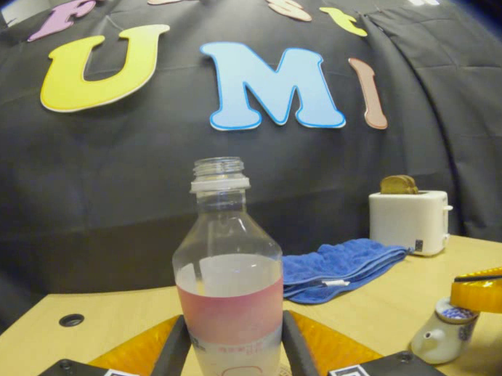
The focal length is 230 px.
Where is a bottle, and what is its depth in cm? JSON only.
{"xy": [226, 257], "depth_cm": 10.0}
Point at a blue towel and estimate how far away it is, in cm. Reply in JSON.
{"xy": [323, 273], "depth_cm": 40.8}
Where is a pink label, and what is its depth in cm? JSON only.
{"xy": [232, 320], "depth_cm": 9.9}
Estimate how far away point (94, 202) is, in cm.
44.1
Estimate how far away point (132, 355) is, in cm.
8.3
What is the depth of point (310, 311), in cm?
32.9
